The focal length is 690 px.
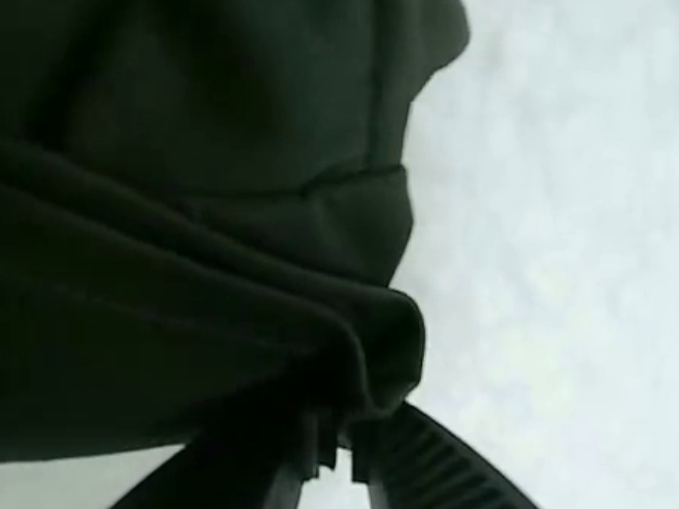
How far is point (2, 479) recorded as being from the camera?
14.7cm

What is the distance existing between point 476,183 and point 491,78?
0.058 ft

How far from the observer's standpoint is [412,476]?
0.104 m

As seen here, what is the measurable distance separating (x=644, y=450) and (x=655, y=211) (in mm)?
50

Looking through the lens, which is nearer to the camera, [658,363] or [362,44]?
[362,44]

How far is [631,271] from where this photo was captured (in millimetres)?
126

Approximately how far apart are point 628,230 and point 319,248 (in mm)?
56

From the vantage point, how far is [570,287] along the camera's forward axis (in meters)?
0.128

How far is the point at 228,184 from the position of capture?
0.373ft

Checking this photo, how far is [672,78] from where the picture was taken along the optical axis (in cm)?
11.5

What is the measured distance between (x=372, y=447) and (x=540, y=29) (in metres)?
0.074

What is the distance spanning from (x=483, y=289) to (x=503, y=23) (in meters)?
0.046

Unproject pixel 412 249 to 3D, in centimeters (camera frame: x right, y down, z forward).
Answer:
(1.3, -0.1, 12.6)

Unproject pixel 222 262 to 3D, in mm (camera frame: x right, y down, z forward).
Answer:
(-20, 1, 117)

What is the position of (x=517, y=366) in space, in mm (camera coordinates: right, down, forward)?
(35, 22, 134)

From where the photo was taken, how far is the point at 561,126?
0.118m

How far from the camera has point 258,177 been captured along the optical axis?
0.373 ft

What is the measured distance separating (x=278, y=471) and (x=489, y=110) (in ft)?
0.225

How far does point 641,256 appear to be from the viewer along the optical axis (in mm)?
125

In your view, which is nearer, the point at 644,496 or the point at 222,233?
the point at 222,233
